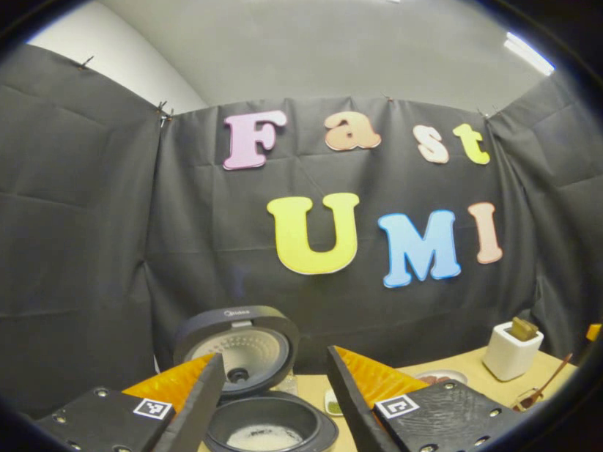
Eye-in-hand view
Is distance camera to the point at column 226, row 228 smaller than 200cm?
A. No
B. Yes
B. Yes
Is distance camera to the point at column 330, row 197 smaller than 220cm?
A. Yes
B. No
A. Yes
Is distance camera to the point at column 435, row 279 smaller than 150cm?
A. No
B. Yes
B. Yes
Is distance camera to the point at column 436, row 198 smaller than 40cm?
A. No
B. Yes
A. No
